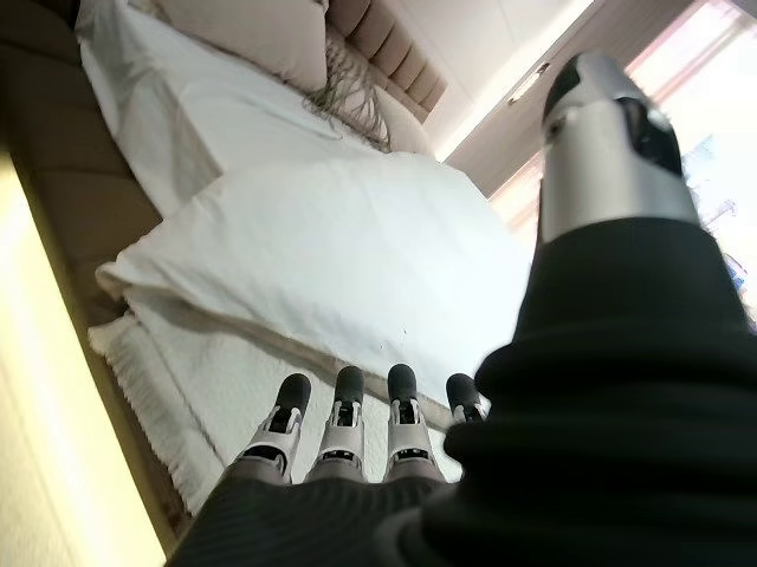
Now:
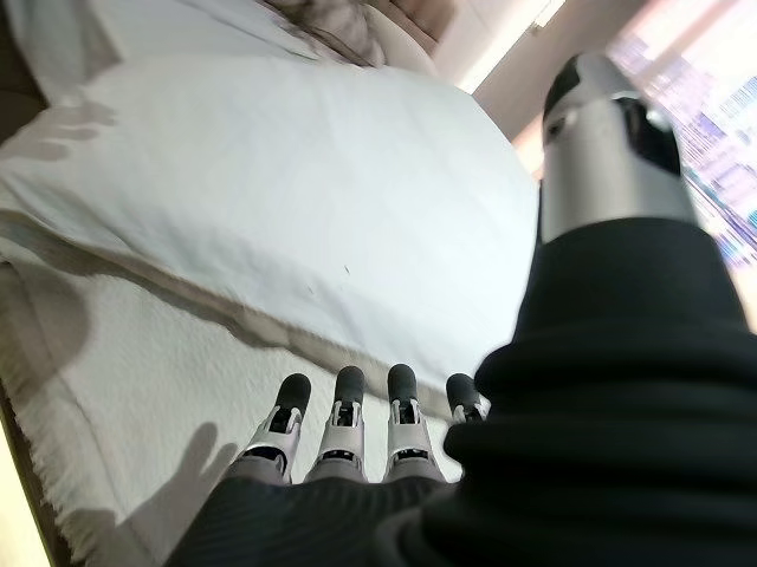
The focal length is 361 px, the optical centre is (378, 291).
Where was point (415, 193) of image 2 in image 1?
[438, 264]
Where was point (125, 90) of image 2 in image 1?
[237, 195]
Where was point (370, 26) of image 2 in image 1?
[376, 104]
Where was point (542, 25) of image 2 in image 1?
[516, 98]
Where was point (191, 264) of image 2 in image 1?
[293, 326]
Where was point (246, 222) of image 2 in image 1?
[332, 296]
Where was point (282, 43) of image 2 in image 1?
[312, 127]
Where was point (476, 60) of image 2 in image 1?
[460, 124]
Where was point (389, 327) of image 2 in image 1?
[435, 373]
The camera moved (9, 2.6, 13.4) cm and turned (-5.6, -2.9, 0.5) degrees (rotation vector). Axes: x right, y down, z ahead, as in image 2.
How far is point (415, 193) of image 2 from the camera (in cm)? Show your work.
Match in image 1: (438, 264)
Lens distortion: small
Corrected for the turn = (438, 264) rotated by (5.6, 2.9, -0.5) degrees = (457, 227)
Shift in x = 457 - 415 = 42 px
Pixels from centre = 457 - 378 = 79 px
Depth = (focal length × move right - pixels from centre × move ahead) / shift = (361 × 9 - 79 × 13.4) / 42 = (3249 - 1058.6) / 42 = 2190.4 / 42 = 52.2 cm
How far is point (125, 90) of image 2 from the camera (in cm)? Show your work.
Match in image 1: (237, 195)
Lens distortion: small
Corrected for the turn = (237, 195) rotated by (5.6, 2.9, -0.5) degrees = (253, 159)
Shift in x = 253 - 125 = 128 px
Pixels from centre = 253 - 378 = -125 px
Depth = (focal length × move right - pixels from centre × move ahead) / shift = (361 × 9 - (-125) × 13.4) / 128 = (3249 - (-1675)) / 128 = 4924 / 128 = 38.5 cm
